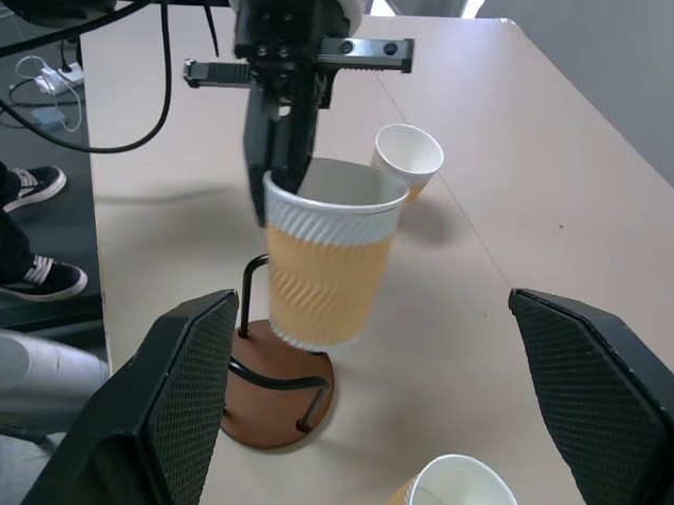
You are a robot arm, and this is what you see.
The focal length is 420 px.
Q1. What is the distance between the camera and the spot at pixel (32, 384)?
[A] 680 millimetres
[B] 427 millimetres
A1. [B] 427 millimetres

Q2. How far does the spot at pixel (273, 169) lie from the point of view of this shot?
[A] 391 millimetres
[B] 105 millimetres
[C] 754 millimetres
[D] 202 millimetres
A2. [D] 202 millimetres

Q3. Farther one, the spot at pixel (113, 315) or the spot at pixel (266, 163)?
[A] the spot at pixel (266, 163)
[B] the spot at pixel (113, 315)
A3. [B] the spot at pixel (113, 315)

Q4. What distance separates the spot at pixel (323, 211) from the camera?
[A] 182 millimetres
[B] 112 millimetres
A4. [A] 182 millimetres

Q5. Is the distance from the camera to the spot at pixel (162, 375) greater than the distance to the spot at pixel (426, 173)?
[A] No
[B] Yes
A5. [A] No

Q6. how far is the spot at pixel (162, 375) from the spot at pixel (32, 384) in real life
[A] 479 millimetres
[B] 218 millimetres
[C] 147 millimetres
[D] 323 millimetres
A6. [A] 479 millimetres

